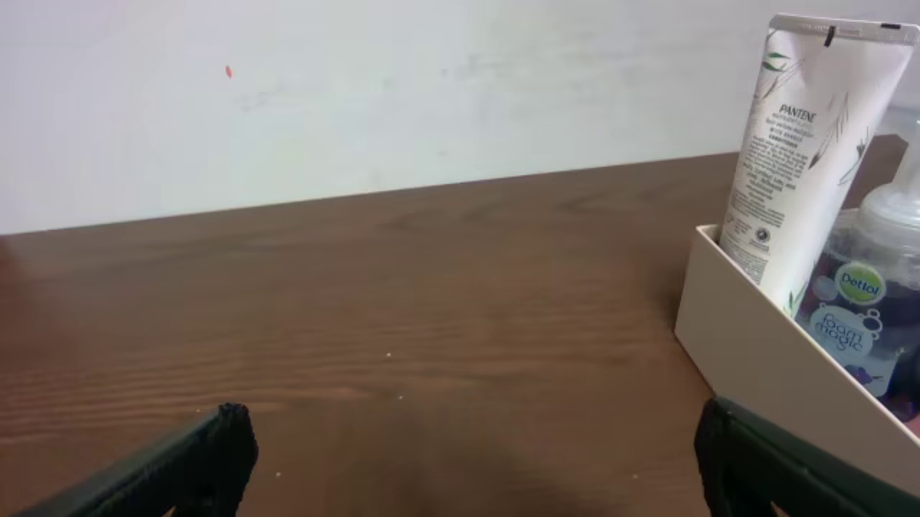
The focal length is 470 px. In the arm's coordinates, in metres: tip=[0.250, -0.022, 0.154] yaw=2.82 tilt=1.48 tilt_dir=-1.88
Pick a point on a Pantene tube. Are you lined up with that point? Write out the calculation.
Pantene tube: at (835, 59)
Going straight down, the gripper lands: below the picture
Gap right in the picture ≈ 0.162 m
Gap up in the picture ≈ 0.152 m
Picture right, in the arm's axes = (cos(yaw), sin(yaw)) = (cos(2.82), sin(2.82)) = (-0.949, 0.316)
Picture up, in the arm's axes = (-sin(yaw), cos(yaw)) = (-0.316, -0.949)
Move = gap right × picture right + gap up × picture up = 0.162 × (-0.949, 0.316) + 0.152 × (-0.316, -0.949) = (-0.202, -0.093) m
Target = tip + move = (0.250, -0.022) + (-0.202, -0.093) = (0.048, -0.115) m
Distance to move = √((-0.202)² + (-0.093)²) = 0.222 m
Lined up (within 0.02 m)? 0.222 ≥ 0.02, so no
